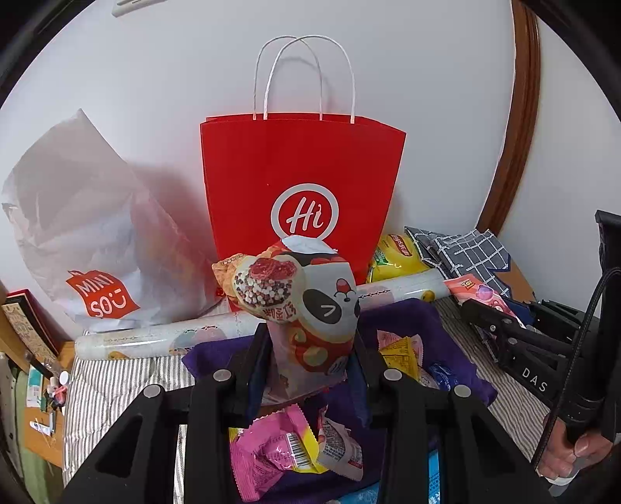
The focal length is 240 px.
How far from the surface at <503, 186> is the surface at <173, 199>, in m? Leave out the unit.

0.749

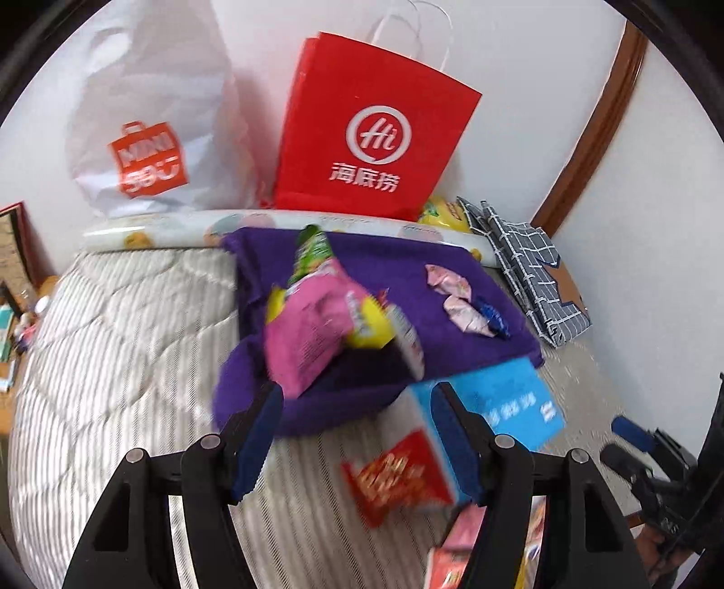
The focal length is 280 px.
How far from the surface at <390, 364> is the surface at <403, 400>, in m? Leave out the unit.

0.044

